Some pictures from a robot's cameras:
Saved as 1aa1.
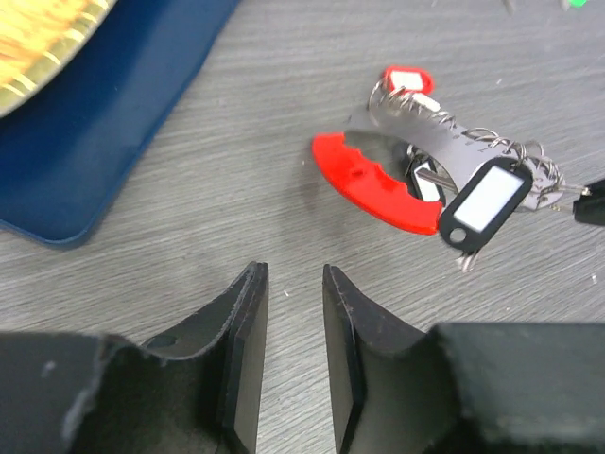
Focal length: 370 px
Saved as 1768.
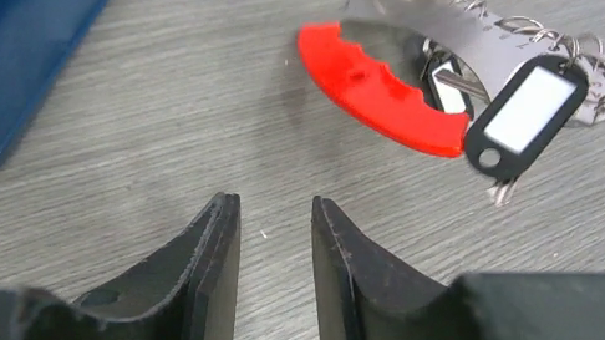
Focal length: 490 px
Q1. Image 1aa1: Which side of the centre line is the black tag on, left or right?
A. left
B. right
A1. B

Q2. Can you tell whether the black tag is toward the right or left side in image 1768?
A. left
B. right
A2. B

